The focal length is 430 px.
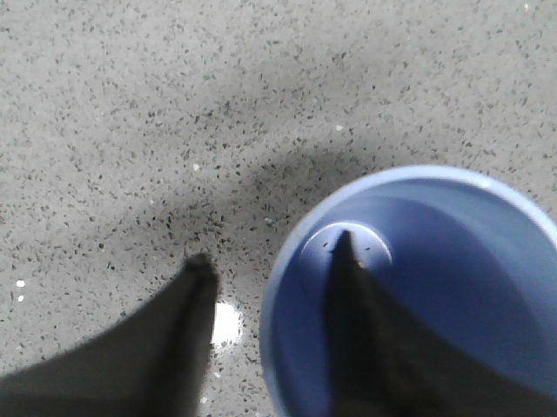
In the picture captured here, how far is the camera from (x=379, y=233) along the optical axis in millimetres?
200

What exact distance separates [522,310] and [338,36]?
148 mm

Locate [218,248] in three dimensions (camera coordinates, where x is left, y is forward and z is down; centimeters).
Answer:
(2.9, 20.3, 2.8)

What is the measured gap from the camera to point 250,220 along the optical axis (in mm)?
204

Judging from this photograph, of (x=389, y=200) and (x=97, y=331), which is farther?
(x=97, y=331)

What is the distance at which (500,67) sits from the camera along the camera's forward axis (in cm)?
21.0

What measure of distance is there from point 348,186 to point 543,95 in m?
0.163

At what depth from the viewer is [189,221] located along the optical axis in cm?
20.3

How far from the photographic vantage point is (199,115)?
0.207 metres

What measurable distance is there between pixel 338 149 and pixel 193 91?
0.248 ft

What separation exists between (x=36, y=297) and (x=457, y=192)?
0.189m

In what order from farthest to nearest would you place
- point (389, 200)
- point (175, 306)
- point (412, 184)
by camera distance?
point (389, 200)
point (412, 184)
point (175, 306)

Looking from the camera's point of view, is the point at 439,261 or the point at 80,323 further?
the point at 80,323

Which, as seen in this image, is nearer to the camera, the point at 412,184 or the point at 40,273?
the point at 412,184

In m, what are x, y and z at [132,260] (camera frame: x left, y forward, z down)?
(0.069, 0.202, 0.033)

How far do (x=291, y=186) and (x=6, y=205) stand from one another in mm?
135

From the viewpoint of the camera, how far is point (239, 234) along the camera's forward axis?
20.3 cm

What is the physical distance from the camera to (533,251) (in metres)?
0.108

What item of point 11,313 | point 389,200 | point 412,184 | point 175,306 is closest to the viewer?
point 175,306

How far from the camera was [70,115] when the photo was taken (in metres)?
0.206

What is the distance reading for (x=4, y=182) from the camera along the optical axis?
20.3 centimetres

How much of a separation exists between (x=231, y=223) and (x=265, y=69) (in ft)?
0.252

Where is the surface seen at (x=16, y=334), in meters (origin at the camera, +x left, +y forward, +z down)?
(0.122, 0.199, 0.067)
